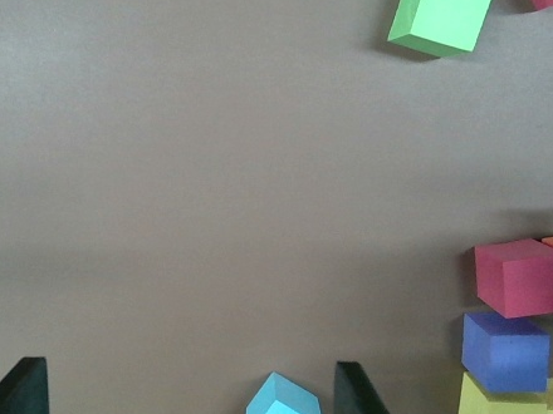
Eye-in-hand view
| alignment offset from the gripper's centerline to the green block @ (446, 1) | 8.1 inches right; 8.5 inches up |
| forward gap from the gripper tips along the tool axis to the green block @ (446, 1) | 11.1 inches |
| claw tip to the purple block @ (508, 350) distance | 17.3 inches |
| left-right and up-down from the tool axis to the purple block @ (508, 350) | 11.6 inches right; 4.4 inches down |
